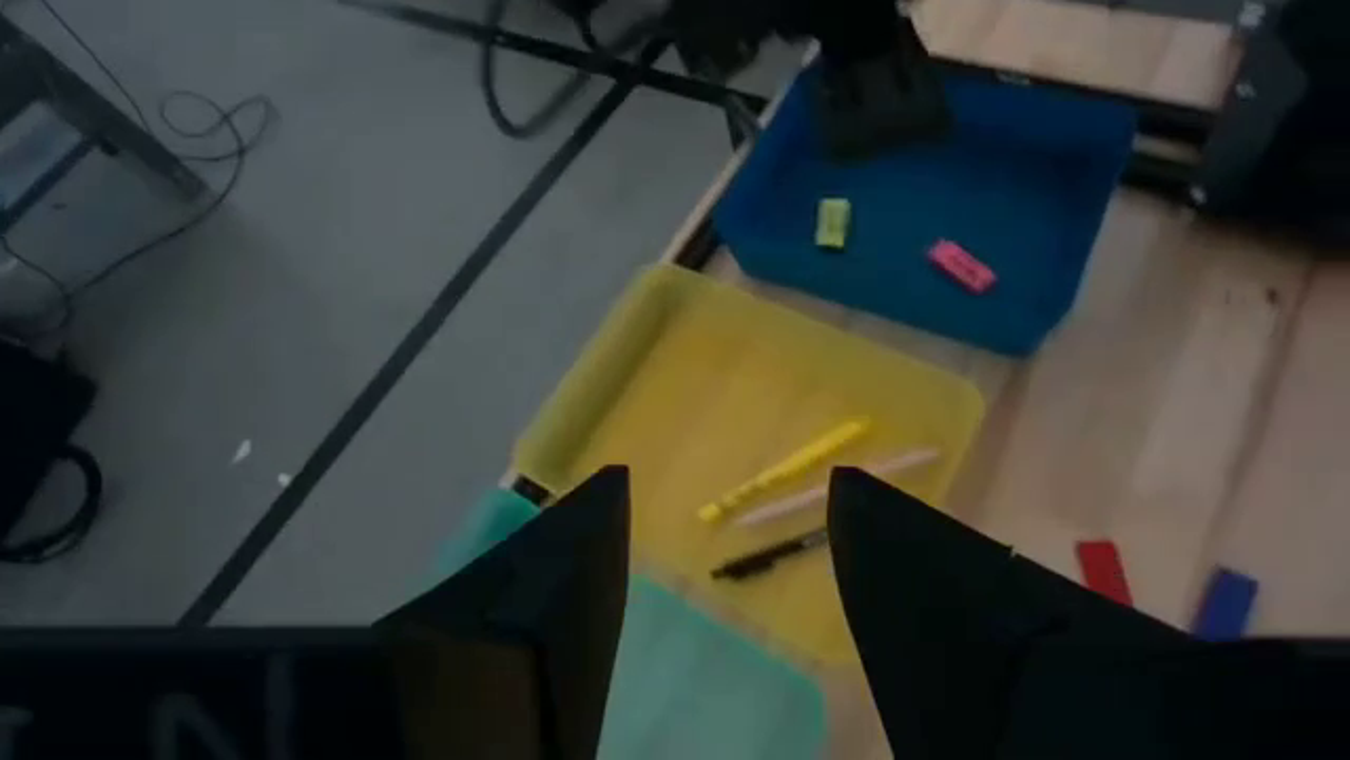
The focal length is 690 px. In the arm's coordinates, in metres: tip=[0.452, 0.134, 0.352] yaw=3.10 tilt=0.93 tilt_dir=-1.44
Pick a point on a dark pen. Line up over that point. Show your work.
Dark pen: at (764, 558)
Going straight down, the gripper lands at: (830, 731)
Gap right in the picture ~ -0.030 m
Gap up in the picture ~ 0.101 m
Picture right, in the arm's axes = (cos(yaw), sin(yaw)) = (cos(3.10), sin(3.10)) = (-0.999, 0.042)
Picture up, in the arm's axes = (-sin(yaw), cos(yaw)) = (-0.042, -0.999)
Move = gap right * picture right + gap up * picture up = -0.030 * (-0.999, 0.042) + 0.101 * (-0.042, -0.999) = (0.026, -0.102) m
Target = tip + move = (0.452, 0.134) + (0.026, -0.102) = (0.478, 0.032) m
Length of the move = sqrt(0.026**2 + (-0.102)**2) = 0.105 m
Lined up before the move (within 0.02 m)? 0.105 >= 0.02, so no
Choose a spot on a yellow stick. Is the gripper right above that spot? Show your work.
Yellow stick: at (785, 469)
Going straight down, the gripper lands at: (830, 731)
Gap right in the picture ~ -0.012 m
Gap up in the picture ~ 0.160 m
Picture right, in the arm's axes = (cos(yaw), sin(yaw)) = (cos(3.10), sin(3.10)) = (-0.999, 0.042)
Picture up, in the arm's axes = (-sin(yaw), cos(yaw)) = (-0.042, -0.999)
Move = gap right * picture right + gap up * picture up = -0.012 * (-0.999, 0.042) + 0.160 * (-0.042, -0.999) = (0.005, -0.160) m
Target = tip + move = (0.452, 0.134) + (0.005, -0.160) = (0.457, -0.026) m
Length of the move = sqrt(0.005**2 + (-0.160)**2) = 0.160 m
Lined up (within 0.02 m)? 0.160 >= 0.02, so no
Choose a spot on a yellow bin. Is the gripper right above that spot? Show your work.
Yellow bin: at (633, 359)
Going straight down, the gripper lands at: (830, 731)
Gap right in the picture ~ -0.120 m
Gap up in the picture ~ 0.258 m
Picture right, in the arm's axes = (cos(yaw), sin(yaw)) = (cos(3.10), sin(3.10)) = (-0.999, 0.042)
Picture up, in the arm's axes = (-sin(yaw), cos(yaw)) = (-0.042, -0.999)
Move = gap right * picture right + gap up * picture up = -0.120 * (-0.999, 0.042) + 0.258 * (-0.042, -0.999) = (0.109, -0.263) m
Target = tip + move = (0.452, 0.134) + (0.109, -0.263) = (0.561, -0.129) m
Length of the move = sqrt(0.109**2 + (-0.263)**2) = 0.285 m
Lined up (within 0.02 m)? 0.285 >= 0.02, so no
